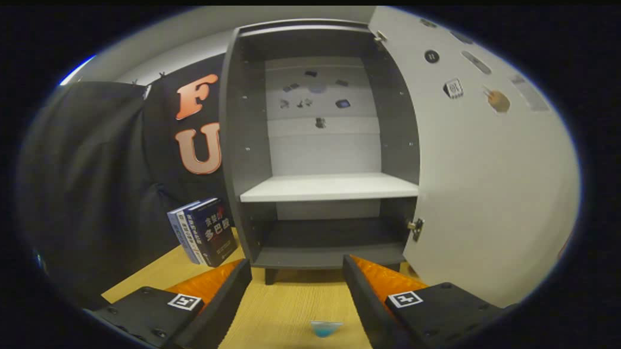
Between the surface at (x=199, y=302) and the surface at (x=390, y=141), what's the distance?
Around 59.9 cm, point to point.

Determine whether the surface at (x=196, y=306) is positioned farther from the camera than the surface at (x=356, y=323).
No.

Is it the case that the surface at (x=199, y=302) is closer to the camera than the surface at (x=419, y=214)?
Yes.

Which lies at the greater depth: the surface at (x=369, y=170) or the surface at (x=390, y=141)?
Looks like the surface at (x=369, y=170).

Give the 3D distance separating the surface at (x=419, y=214) and the surface at (x=343, y=151).
Just about 34.9 cm.

